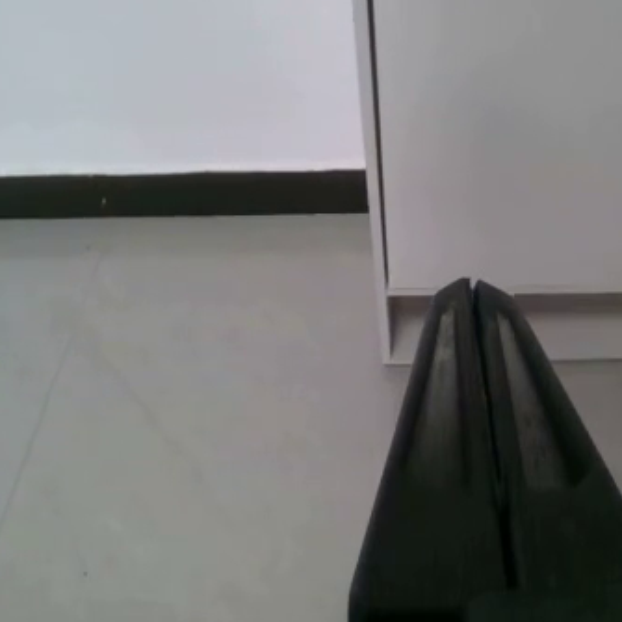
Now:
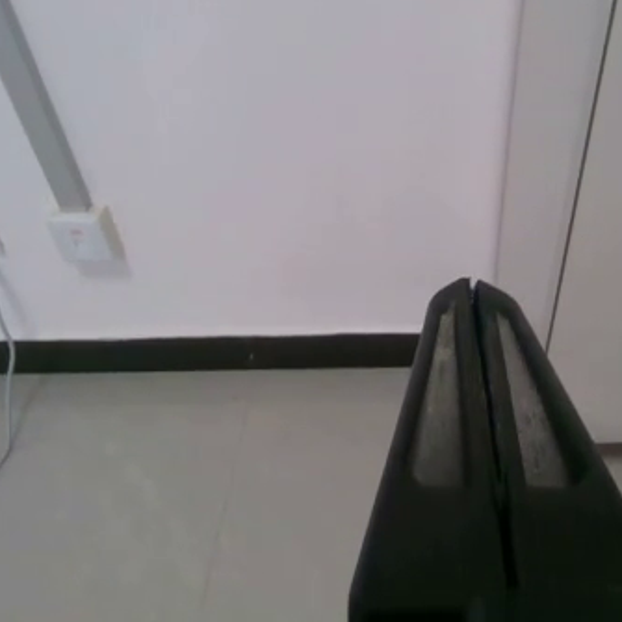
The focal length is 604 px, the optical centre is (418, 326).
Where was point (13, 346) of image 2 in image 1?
out of view
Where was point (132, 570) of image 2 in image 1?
out of view
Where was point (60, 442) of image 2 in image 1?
out of view
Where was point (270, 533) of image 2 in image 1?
[102, 398]
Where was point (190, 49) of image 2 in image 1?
out of view
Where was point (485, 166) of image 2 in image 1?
out of view
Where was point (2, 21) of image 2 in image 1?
out of view
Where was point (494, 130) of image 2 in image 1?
out of view
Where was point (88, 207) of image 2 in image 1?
out of view
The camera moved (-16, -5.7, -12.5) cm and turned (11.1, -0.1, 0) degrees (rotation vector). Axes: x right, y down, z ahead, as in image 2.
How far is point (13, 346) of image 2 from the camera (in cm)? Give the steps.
Same point in image 1: out of view, so can't triangulate
Depth by eye ≈ 88.9 cm
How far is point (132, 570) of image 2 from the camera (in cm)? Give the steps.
Same point in image 1: out of view, so can't triangulate
Depth by eye ≈ 72.6 cm
